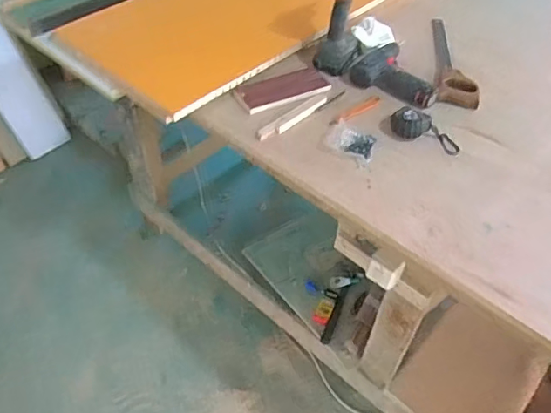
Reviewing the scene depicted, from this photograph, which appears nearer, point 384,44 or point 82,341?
point 384,44

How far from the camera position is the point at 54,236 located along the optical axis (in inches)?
73.42

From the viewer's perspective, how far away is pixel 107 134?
2.04 meters

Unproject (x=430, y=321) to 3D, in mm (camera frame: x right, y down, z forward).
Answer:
(355, 263, 1166)

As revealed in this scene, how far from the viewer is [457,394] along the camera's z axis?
1.19 meters

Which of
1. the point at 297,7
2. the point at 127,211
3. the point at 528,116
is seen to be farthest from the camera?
the point at 127,211

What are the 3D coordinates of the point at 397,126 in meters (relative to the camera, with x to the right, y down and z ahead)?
(0.245, -0.161, 1.023)

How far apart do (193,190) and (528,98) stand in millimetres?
1018

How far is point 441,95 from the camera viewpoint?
1.10 metres

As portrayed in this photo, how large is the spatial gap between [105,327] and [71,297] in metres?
0.17

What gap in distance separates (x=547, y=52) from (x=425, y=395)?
2.897 feet

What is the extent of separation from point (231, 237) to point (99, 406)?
72.8 centimetres

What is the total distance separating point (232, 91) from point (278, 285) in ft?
2.10

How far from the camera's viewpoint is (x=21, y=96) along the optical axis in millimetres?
1972

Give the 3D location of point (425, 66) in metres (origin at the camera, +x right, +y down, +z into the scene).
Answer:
(0.356, -0.333, 1.208)

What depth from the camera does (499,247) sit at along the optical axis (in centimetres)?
84.4

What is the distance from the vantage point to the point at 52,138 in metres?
2.06

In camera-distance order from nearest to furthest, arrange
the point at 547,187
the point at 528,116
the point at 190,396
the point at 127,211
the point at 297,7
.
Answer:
the point at 547,187
the point at 528,116
the point at 297,7
the point at 190,396
the point at 127,211

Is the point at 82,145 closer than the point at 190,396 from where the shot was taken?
No

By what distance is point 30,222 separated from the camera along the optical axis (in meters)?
1.91

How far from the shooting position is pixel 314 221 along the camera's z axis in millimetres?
1686

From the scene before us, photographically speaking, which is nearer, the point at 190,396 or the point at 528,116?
the point at 528,116

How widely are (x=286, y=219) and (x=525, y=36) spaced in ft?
3.23
